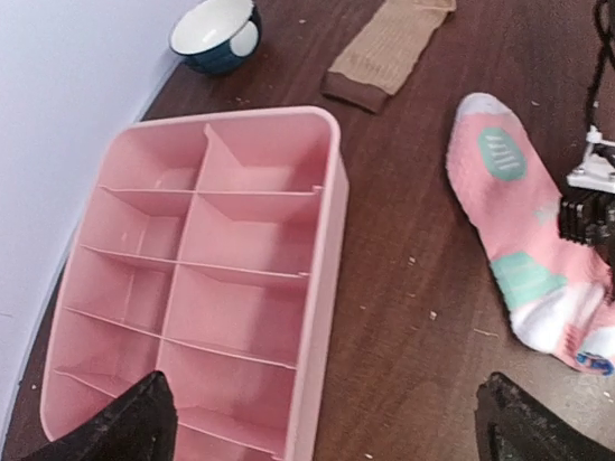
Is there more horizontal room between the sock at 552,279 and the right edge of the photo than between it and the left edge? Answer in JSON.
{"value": "no"}
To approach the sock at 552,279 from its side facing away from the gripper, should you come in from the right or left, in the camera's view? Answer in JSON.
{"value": "right"}
